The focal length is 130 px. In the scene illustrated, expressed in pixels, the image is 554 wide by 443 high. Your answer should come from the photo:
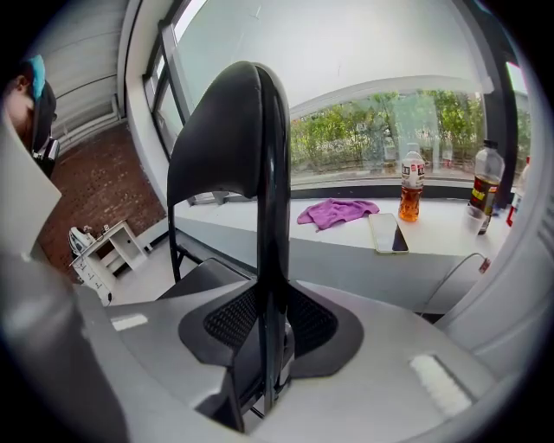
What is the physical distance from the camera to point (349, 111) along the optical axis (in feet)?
1.262

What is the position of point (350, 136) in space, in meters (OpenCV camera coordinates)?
(0.312, -0.338, 0.447)

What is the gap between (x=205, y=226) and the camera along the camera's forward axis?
878 mm

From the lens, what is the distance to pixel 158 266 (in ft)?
4.674

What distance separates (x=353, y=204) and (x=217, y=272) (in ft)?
1.720

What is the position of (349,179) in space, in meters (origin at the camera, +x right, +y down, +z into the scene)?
(0.337, -0.172, 0.534)

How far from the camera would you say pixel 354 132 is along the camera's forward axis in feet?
1.406

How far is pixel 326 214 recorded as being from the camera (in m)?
0.447

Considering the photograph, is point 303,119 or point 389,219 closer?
point 389,219

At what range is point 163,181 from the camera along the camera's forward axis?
1.341 meters

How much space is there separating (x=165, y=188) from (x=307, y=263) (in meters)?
1.878

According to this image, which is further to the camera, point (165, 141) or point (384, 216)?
point (165, 141)

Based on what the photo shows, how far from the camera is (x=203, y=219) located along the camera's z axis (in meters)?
0.911

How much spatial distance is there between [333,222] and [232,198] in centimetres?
84.4

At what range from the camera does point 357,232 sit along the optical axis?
33.2 cm

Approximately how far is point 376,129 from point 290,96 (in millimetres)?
386

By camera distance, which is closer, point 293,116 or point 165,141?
point 293,116

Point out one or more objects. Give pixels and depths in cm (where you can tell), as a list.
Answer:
- purple cloth [338, 211]: 43.2 cm
- backrest [217, 147]
- phone [387, 234]: 27.6 cm
